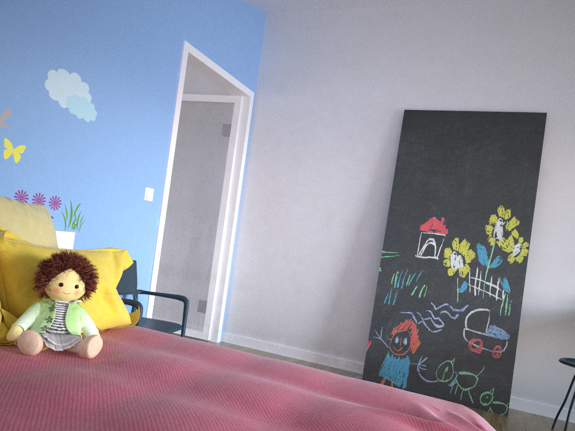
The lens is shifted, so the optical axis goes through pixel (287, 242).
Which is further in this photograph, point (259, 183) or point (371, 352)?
point (259, 183)

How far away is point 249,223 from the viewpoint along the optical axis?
4.20 m

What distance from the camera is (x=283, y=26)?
418 cm

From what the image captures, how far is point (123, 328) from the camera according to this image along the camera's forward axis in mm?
1989

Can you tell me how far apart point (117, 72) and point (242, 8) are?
1.55 metres

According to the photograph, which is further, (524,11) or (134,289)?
(524,11)

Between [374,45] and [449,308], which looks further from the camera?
[374,45]

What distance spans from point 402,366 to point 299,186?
1.61 metres

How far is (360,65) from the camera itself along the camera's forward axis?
3907 millimetres

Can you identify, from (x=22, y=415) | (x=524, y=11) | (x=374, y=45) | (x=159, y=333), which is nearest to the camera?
(x=22, y=415)

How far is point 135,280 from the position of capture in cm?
301

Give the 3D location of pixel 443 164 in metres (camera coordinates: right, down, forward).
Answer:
(1.11, -0.56, 3.55)

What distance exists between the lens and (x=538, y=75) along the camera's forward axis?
11.2 feet

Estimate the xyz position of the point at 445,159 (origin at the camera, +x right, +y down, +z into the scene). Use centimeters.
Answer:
(113, -59, 355)

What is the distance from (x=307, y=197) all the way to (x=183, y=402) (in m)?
2.91

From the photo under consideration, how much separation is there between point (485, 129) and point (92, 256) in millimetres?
2782

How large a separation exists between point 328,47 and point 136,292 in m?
2.47

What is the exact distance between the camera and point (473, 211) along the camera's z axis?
3.43 metres

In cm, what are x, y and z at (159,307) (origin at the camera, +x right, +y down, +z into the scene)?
(-112, 57, 433)

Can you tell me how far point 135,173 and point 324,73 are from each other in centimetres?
185

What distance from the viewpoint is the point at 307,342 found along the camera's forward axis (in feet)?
12.9

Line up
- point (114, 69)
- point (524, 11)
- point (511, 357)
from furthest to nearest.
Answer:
1. point (524, 11)
2. point (511, 357)
3. point (114, 69)

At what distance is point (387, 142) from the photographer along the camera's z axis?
379cm
